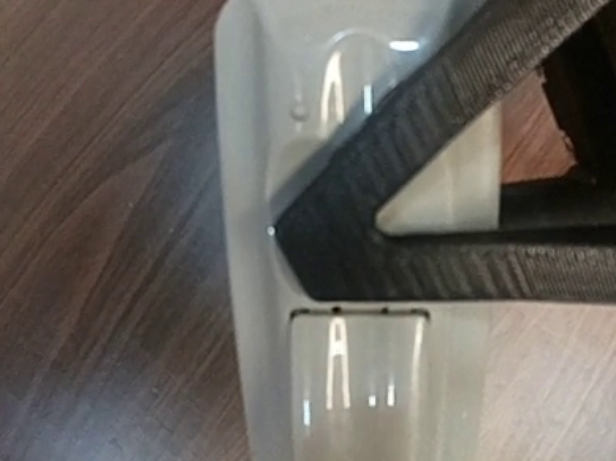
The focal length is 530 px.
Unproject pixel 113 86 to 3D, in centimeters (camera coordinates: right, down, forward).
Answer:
(-9.0, -6.6, 23.0)

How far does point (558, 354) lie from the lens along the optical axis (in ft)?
0.681

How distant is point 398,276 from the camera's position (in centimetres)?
8.1

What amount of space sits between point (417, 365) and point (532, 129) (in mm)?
171

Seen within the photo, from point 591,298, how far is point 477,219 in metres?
0.023

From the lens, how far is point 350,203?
7.9 centimetres

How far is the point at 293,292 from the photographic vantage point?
0.295 ft

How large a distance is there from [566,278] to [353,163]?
36 mm

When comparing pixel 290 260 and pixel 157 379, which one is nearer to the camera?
pixel 290 260

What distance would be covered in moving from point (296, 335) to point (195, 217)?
140 mm

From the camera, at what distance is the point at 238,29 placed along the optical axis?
0.085 m

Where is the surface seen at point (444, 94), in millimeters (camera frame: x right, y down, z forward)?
(18, -19, 70)

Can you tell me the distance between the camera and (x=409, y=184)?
7.6 cm

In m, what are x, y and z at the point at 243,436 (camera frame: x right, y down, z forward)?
(-0.028, 0.085, 0.208)

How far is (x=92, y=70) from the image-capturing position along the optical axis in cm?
23.1

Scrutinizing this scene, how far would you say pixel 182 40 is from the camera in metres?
0.232

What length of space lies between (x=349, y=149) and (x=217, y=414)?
165mm

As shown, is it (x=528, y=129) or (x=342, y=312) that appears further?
(x=528, y=129)

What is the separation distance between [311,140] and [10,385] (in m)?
0.209

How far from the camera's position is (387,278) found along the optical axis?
0.081 m

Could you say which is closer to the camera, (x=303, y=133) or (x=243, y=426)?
(x=303, y=133)
